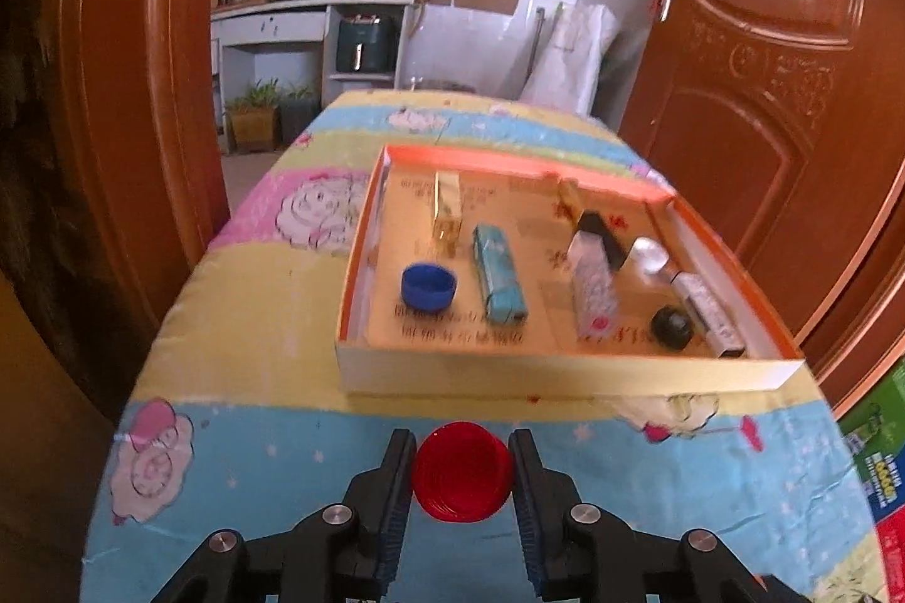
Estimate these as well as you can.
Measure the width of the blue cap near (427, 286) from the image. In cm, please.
Around 2.9 cm

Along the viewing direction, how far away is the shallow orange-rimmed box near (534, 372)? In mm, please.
Around 167 mm

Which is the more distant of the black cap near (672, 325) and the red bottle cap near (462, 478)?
The black cap

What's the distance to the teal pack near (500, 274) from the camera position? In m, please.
Around 0.222 m

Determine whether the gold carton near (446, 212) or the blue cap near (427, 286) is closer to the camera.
The blue cap

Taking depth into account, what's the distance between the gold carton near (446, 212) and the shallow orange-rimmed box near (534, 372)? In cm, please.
Around 13.3 cm

